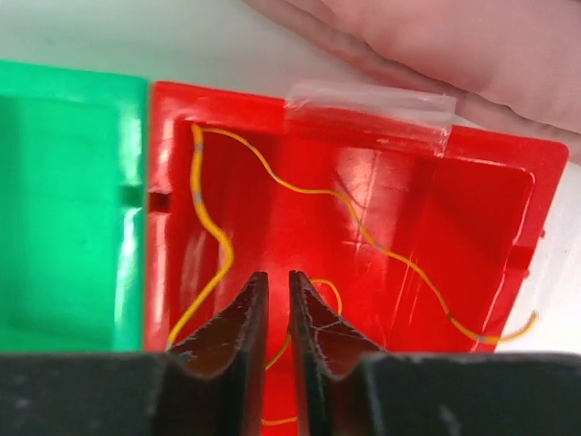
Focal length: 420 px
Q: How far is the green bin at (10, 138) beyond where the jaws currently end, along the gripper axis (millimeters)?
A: 80 millimeters
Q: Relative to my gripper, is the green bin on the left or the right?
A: Left
